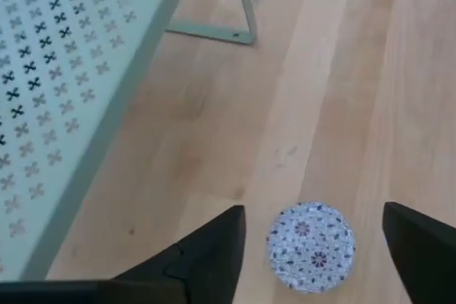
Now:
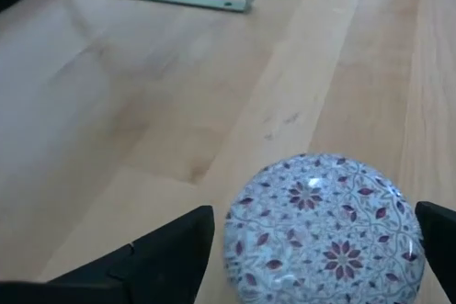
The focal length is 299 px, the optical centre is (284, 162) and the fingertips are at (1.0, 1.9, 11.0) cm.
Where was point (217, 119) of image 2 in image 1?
[244, 152]
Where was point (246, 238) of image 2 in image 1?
[277, 251]
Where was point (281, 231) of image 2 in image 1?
[292, 247]
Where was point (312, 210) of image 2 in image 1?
[305, 237]
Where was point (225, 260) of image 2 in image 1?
[269, 260]
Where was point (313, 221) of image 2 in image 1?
[306, 242]
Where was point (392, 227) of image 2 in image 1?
[341, 243]
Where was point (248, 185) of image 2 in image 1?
[275, 223]
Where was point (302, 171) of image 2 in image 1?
[300, 215]
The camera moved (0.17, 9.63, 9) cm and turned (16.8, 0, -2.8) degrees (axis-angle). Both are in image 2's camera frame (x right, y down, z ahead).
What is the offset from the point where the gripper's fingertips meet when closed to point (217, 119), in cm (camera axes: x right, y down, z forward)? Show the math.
Match in image 1: (244, 152)
Lens distortion: small
With the camera's turn undone = (244, 152) rotated by (-16.8, 0, 2.8) degrees = (241, 239)
Shift in y = 239 - 119 = 120 px
Pixels from centre = 239 - 162 = 77 px
Depth = (focal length · move down - pixels from centre · move ahead) / shift = (299 · 9.63 - 77 · 9) / 120 = (2879.37 - 693) / 120 = 2186.37 / 120 = 18.2 cm
Right of the camera = (x - centre x) · depth / focal length = (217 - 284) · 18.2 / 299 = -4.1 cm
Down from the camera = (y - centre y) · depth / focal length = (119 - 162) · 18.2 / 299 = -2.6 cm
Offset = (right, down, depth) - fingertips = (-4.1, -2.6, 18.2) - (1.0, 1.9, 11.0) = (-5.1, -4.5, 7.2) cm
If I closed now, would that point be between the fingertips? no
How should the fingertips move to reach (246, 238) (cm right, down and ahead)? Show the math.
Match in image 1: (277, 251)
Lens distortion: small
With the camera's turn undone = (277, 251) rotated by (-16.8, 0, 2.8) degrees = (269, 358)
Shift in y = 358 - 238 = 120 px
Pixels from centre = 358 - 162 = 196 px
Depth = (focal length · move down - pixels from centre · move ahead) / shift = (299 · 9.63 - 196 · 9) / 120 = (2879.37 - 1764) / 120 = 1115.37 / 120 = 9.3 cm
Right of the camera = (x - centre x) · depth / focal length = (246 - 284) · 9.3 / 299 = -1.2 cm
Down from the camera = (y - centre y) · depth / focal length = (238 - 162) · 9.3 / 299 = 2.4 cm
Offset = (right, down, depth) - fingertips = (-1.2, 2.4, 9.3) - (1.0, 1.9, 11.0) = (-2.2, 0.5, -1.7) cm
If I closed now, would that point be between the fingertips? maybe
